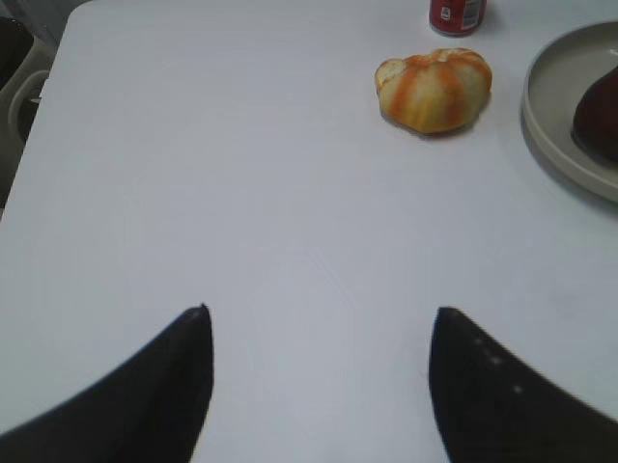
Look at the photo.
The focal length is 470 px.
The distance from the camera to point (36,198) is 428 mm.
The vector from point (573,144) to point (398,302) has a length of 204 mm.
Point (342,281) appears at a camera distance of 351 mm.
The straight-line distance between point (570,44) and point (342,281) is 305 mm.
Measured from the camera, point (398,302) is 338 mm away.
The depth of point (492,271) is 344 mm.
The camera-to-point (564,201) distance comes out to 371 mm.
